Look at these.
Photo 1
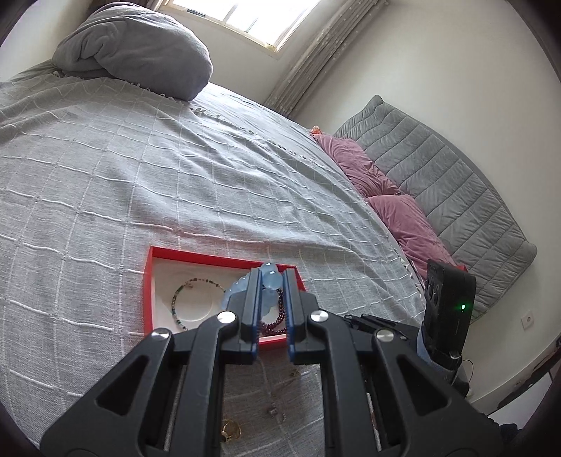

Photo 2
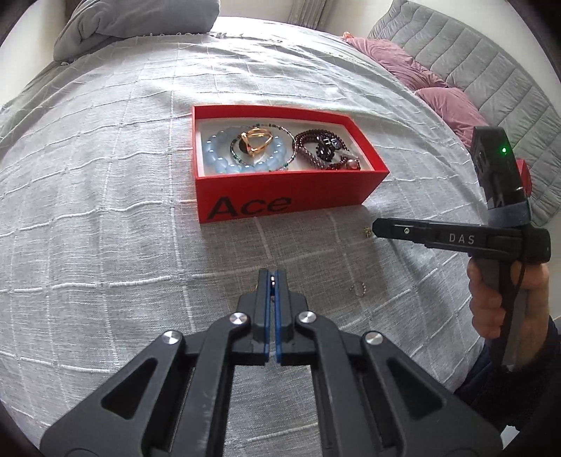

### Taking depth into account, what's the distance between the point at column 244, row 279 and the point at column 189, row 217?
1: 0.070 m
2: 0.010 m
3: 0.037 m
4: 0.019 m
1

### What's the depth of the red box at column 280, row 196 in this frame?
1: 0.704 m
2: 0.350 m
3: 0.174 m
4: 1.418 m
3

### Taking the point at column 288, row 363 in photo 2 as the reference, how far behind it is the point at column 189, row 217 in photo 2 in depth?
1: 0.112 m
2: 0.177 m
1

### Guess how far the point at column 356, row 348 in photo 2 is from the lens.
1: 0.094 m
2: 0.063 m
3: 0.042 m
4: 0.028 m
2

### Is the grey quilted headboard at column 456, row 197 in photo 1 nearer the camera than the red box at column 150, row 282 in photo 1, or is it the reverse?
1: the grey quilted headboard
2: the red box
2

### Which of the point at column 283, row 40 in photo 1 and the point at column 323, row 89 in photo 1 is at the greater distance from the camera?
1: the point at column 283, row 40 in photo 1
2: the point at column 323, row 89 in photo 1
2

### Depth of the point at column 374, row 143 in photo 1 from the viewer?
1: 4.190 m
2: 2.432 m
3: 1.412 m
3

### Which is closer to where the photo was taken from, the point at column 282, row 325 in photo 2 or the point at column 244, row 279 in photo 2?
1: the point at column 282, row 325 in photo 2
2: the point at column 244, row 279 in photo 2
1

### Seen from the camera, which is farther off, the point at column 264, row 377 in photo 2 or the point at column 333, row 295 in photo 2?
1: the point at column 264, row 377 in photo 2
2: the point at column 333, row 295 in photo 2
2

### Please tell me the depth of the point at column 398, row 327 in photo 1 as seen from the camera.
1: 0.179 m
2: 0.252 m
1

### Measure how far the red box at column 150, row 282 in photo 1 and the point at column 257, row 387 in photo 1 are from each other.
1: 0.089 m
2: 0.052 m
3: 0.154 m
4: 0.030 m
3

